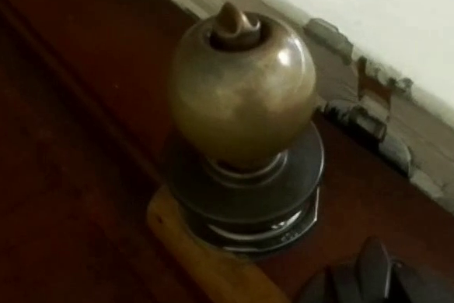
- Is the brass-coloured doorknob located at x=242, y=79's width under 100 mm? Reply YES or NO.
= YES
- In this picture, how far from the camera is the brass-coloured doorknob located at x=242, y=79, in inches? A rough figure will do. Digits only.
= 8
